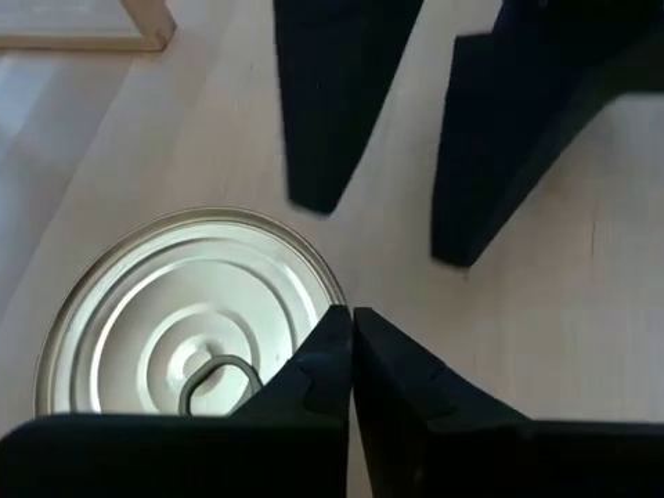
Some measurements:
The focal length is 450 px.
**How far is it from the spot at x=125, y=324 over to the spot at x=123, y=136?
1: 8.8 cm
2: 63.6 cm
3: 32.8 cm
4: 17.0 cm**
1

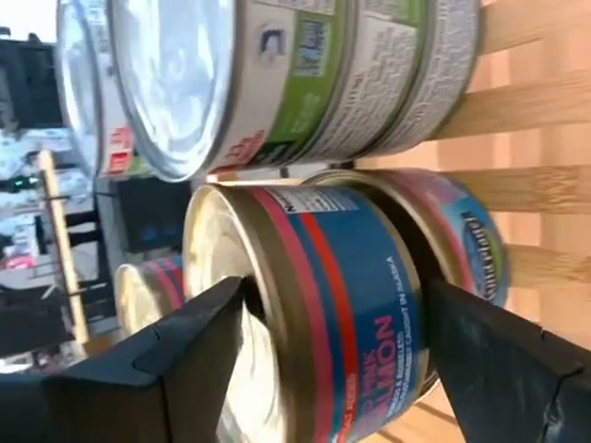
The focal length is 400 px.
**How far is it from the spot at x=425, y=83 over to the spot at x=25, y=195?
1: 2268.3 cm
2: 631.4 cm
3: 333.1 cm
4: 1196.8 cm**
3

